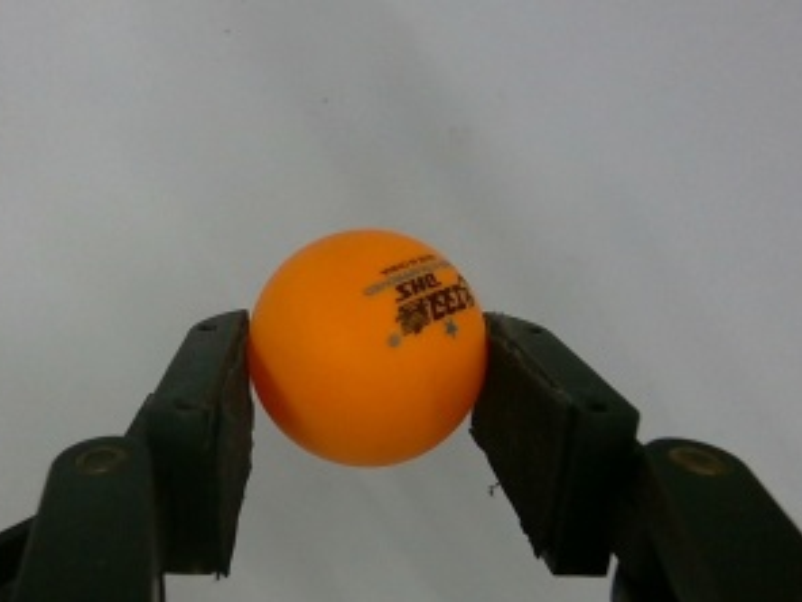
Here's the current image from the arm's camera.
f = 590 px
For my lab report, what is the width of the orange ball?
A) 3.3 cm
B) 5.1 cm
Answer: A) 3.3 cm
